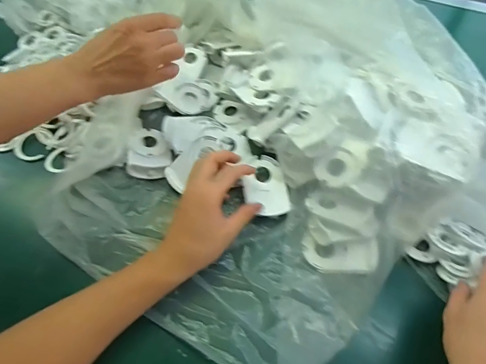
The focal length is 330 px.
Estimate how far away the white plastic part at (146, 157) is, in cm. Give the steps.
Endpoints: (149, 129), (149, 179)
Real span ≈ 7.1 cm
Apparent span = 179 - 129 = 50 px
Depth = focal length × real span / apparent span = 330 × 7.1 / 50 = 46.9 cm
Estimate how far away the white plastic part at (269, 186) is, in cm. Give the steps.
Endpoints: (265, 156), (265, 216)
Real span ≈ 7.9 cm
Apparent span = 216 - 156 = 60 px
Depth = focal length × real span / apparent span = 330 × 7.9 / 60 = 43.5 cm
